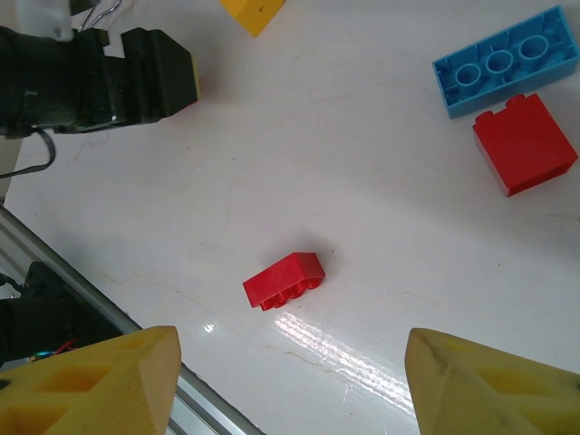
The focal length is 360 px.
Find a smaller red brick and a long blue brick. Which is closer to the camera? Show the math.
Smaller red brick: pixel (284, 280), depth ≈ 23.6 cm
Long blue brick: pixel (505, 62), depth ≈ 19.5 cm
Compare the depths: 19.5 < 23.6
Closer: long blue brick
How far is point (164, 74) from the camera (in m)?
0.25
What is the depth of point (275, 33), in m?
0.30
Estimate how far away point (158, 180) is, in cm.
35.8
